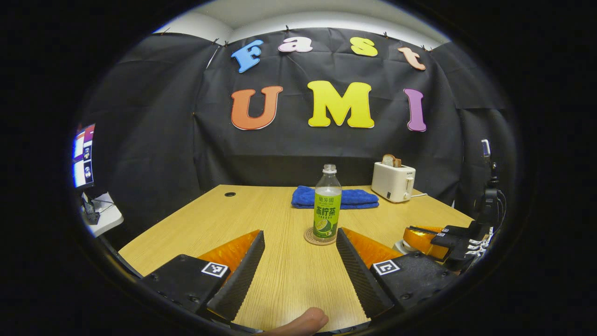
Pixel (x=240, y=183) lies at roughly 754 millimetres from the camera.
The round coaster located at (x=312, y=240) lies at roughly 316 millimetres from the camera.
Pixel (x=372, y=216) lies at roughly 423 millimetres from the camera.
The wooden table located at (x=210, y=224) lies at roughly 353 millimetres from the camera.
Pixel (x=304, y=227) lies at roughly 384 millimetres from the camera.
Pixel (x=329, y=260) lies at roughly 249 millimetres from the camera.
